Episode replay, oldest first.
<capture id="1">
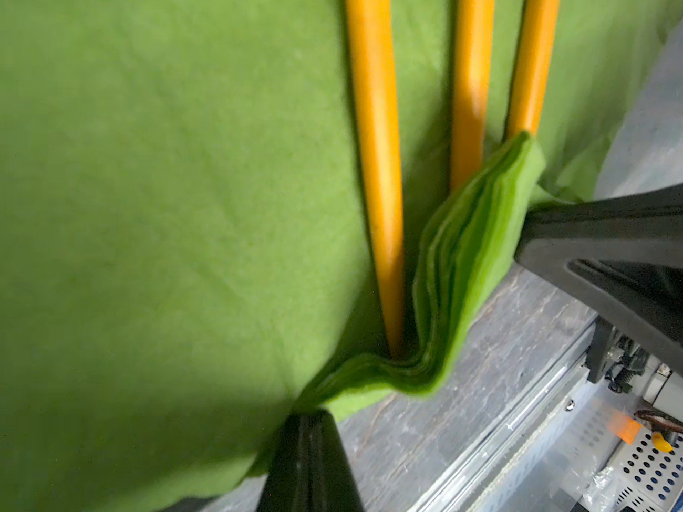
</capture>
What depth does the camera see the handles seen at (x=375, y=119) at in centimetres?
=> 6.4
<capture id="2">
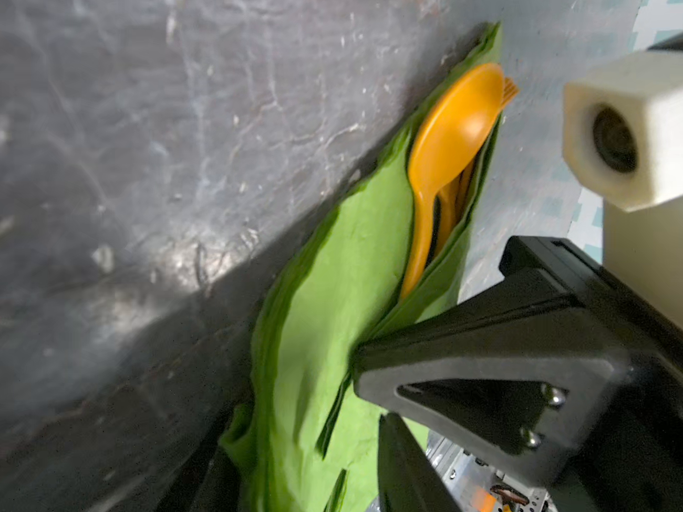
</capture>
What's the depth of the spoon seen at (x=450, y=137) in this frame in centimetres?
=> 12.7
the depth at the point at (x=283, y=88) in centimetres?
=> 7.7
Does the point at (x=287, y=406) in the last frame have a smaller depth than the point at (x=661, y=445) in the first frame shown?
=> Yes.
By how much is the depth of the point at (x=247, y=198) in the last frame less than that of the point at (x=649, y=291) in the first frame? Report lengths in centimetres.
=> 6.4
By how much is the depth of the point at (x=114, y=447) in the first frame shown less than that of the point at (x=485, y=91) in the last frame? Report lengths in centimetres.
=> 6.5
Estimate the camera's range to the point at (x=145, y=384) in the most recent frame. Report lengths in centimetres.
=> 7.2
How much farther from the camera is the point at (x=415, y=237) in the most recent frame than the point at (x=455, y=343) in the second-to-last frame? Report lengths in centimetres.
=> 5.4
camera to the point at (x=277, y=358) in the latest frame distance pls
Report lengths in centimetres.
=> 9.6
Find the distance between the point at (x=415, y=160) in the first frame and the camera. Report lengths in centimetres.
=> 8.2
